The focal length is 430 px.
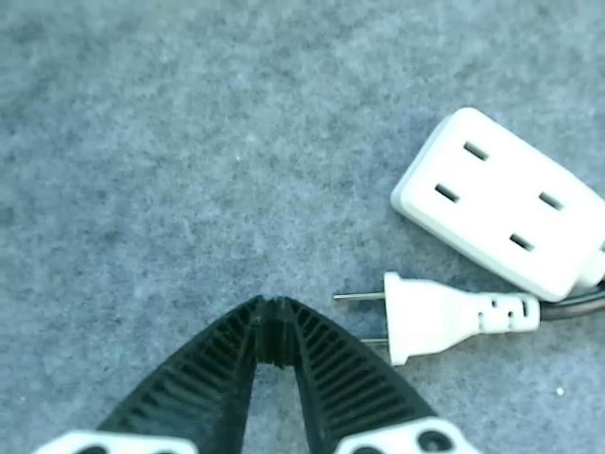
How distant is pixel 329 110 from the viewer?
0.122 meters

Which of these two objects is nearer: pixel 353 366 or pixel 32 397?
pixel 353 366

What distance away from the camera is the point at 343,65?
0.122m

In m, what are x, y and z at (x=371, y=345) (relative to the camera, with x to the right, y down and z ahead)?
(0.016, 0.033, 0.121)

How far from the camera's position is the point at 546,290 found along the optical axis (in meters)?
0.104

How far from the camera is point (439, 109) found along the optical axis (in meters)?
0.121

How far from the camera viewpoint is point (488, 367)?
0.120 metres

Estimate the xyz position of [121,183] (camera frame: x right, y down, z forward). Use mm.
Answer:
(-56, -13, 125)

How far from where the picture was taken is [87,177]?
12.5cm

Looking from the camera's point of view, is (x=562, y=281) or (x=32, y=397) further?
(x=32, y=397)

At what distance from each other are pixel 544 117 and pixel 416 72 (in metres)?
0.038

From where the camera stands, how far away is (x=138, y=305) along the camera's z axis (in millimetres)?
125

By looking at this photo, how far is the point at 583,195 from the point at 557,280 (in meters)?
0.021

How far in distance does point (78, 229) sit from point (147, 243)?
2.1cm

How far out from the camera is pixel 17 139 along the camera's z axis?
127 mm

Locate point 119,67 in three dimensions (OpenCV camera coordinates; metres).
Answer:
(-0.057, -0.047, 0.125)

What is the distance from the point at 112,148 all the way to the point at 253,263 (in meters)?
0.054

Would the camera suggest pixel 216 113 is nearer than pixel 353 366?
No

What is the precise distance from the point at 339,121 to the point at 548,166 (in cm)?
5.5

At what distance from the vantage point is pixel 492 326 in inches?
4.26
